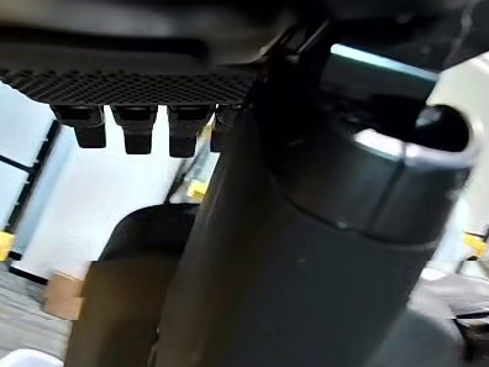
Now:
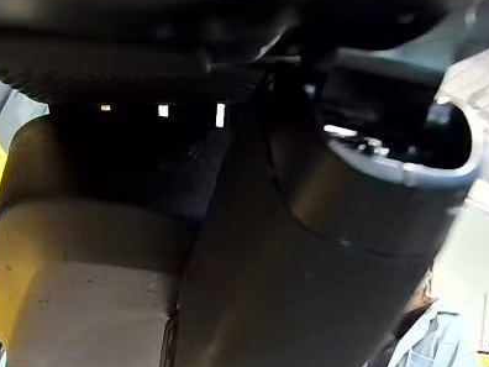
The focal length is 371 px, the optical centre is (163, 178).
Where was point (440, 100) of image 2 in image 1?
on the gripper
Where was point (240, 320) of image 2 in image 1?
on the gripper
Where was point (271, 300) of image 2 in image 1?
on the gripper
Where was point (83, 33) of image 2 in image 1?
on the gripper
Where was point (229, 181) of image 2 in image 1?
on the gripper
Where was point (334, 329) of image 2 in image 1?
on the gripper
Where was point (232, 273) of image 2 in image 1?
on the gripper
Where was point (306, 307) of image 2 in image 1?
on the gripper
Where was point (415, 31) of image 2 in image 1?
on the gripper
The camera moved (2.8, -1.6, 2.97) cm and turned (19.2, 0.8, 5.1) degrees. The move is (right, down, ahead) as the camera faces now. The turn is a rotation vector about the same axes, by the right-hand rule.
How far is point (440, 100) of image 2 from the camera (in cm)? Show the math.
Same point in image 1: it moves with the camera, so can't triangulate
Depth ≈ 6.3 cm
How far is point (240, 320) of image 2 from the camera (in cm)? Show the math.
Same point in image 1: it moves with the camera, so can't triangulate
Depth ≈ 7.1 cm
